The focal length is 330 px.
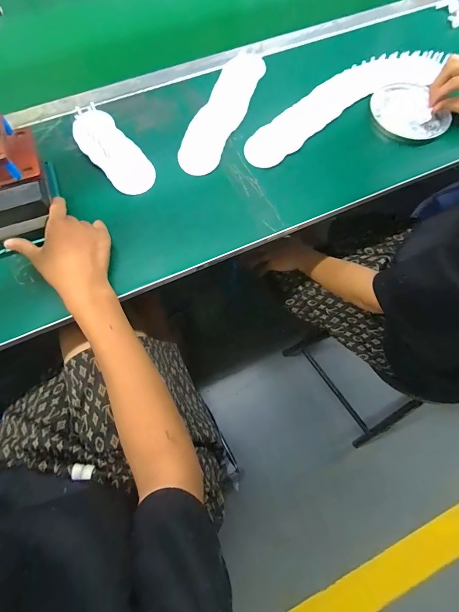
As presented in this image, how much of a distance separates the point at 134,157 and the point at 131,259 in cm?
16.1

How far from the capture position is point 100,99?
1.772 ft

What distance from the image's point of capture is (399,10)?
2.089 feet

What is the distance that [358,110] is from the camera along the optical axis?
0.542 metres

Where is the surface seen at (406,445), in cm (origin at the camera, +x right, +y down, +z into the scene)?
(69.1, 54.4, 131.0)

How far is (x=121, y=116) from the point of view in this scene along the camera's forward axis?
1.748 feet

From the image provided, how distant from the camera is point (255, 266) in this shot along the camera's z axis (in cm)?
77.5

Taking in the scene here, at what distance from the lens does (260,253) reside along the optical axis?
75.2 cm

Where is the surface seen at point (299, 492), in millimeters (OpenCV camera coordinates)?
(262, 691, 1246)

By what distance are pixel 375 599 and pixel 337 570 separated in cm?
14.1

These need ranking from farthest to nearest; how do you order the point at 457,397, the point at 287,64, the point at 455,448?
the point at 455,448 → the point at 457,397 → the point at 287,64

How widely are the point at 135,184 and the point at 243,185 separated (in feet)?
0.530

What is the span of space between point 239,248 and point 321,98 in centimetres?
31.4

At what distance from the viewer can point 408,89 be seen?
1.815 ft

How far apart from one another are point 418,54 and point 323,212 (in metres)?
0.363

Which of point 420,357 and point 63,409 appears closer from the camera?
point 63,409

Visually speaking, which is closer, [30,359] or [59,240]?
[59,240]

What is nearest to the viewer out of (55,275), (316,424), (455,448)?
(55,275)

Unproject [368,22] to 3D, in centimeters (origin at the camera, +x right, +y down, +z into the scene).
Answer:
(27.3, -55.8, 63.0)

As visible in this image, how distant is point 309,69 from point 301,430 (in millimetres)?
1010

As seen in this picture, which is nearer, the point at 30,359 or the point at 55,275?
the point at 55,275

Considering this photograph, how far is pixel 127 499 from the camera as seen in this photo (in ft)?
1.322

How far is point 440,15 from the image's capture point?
0.635 m
